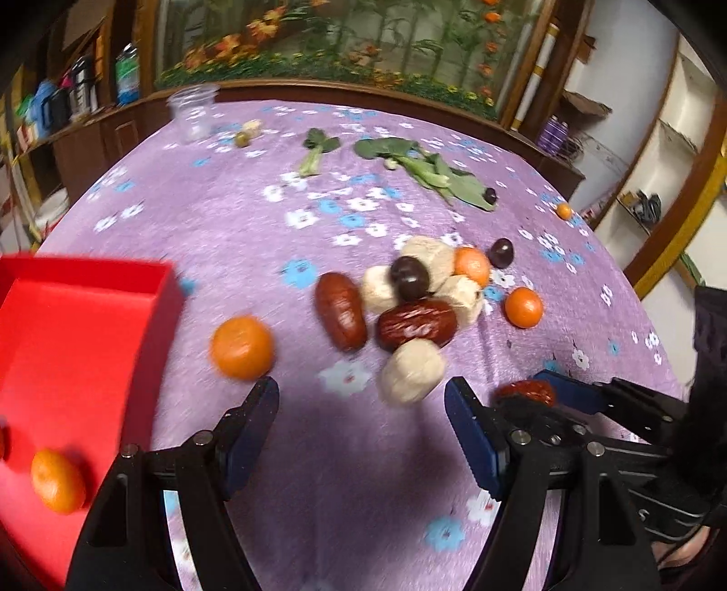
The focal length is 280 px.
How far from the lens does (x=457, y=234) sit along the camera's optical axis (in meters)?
0.259

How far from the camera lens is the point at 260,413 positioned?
94 millimetres

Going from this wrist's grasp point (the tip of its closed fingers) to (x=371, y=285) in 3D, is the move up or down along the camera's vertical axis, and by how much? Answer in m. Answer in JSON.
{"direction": "up", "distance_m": 0.048}

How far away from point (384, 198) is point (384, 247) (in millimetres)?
72

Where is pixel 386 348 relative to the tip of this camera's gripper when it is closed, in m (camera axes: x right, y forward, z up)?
(0.015, 0.033, 0.010)

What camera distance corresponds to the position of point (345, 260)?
0.208 m

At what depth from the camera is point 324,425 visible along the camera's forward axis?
0.132m

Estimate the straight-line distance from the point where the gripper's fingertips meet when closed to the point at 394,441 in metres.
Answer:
0.039

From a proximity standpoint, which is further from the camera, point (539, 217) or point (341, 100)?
point (341, 100)

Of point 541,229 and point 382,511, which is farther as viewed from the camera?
point 541,229

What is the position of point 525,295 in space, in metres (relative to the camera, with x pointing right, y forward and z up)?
(0.127, 0.192, 0.008)

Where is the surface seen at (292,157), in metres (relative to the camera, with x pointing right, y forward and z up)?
(-0.087, 0.308, 0.186)

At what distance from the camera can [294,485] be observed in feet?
0.360

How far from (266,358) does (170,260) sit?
12.5cm

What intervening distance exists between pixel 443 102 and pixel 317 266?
1.340 meters

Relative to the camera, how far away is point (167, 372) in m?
0.128

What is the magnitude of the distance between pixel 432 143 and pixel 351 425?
52.3 centimetres

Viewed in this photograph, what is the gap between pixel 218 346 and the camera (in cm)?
12.2

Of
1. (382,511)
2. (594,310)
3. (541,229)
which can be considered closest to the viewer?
(382,511)

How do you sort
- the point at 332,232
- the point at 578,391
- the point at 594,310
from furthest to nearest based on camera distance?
1. the point at 594,310
2. the point at 332,232
3. the point at 578,391

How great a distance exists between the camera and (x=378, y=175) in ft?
1.011

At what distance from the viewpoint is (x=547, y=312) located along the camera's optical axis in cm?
22.4

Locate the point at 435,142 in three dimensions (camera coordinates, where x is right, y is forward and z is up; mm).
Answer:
(148, 480, 329)

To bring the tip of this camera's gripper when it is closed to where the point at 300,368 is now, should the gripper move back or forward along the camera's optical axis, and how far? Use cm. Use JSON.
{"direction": "forward", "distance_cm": 1.9}

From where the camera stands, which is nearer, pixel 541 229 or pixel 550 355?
pixel 550 355

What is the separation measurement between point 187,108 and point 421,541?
51.5 centimetres

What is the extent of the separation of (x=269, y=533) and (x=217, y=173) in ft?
1.078
